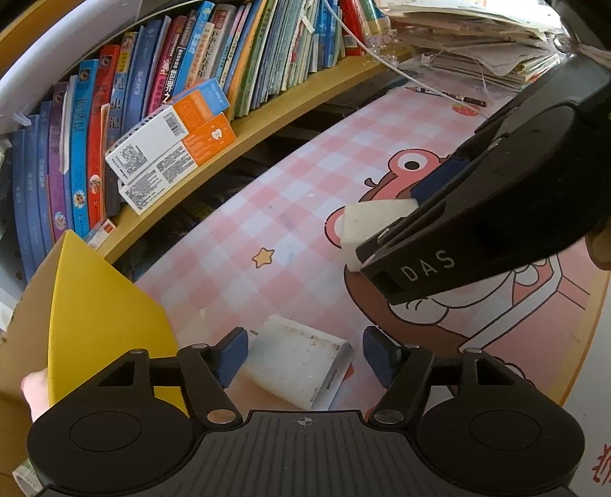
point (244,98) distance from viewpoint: 33.3 centimeters
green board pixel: no green board visible
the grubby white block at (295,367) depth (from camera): 14.4 centimeters
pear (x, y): no pear in this image
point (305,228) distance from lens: 24.1 centimeters
